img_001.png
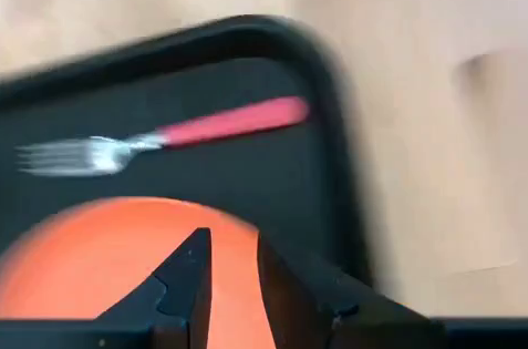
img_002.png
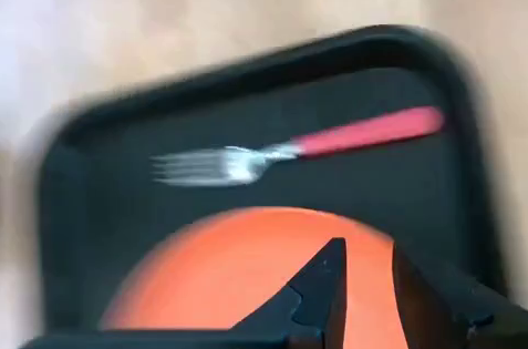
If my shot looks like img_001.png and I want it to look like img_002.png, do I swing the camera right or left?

left

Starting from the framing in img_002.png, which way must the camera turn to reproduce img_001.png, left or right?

right

